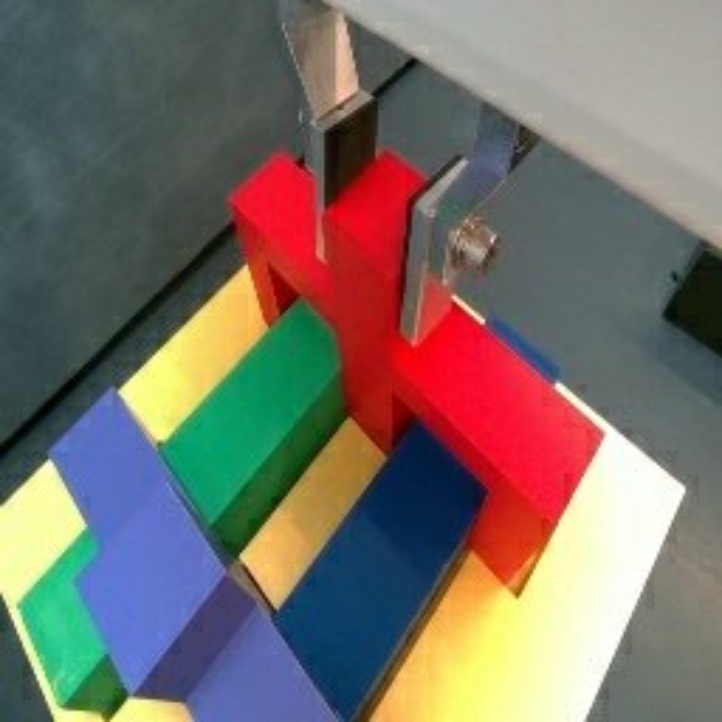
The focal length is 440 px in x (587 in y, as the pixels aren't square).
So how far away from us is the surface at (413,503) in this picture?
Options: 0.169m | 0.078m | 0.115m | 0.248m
0.169m
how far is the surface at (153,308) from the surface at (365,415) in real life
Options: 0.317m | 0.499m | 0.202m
0.202m
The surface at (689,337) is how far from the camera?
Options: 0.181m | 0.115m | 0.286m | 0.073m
0.286m
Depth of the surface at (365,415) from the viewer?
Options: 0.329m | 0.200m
0.200m
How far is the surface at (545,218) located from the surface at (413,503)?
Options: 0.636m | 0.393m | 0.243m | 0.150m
0.243m
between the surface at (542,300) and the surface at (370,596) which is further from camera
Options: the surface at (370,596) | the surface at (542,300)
the surface at (542,300)
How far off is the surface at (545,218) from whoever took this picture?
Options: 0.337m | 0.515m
0.337m
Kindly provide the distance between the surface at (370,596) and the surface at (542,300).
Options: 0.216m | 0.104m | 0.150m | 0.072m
0.216m
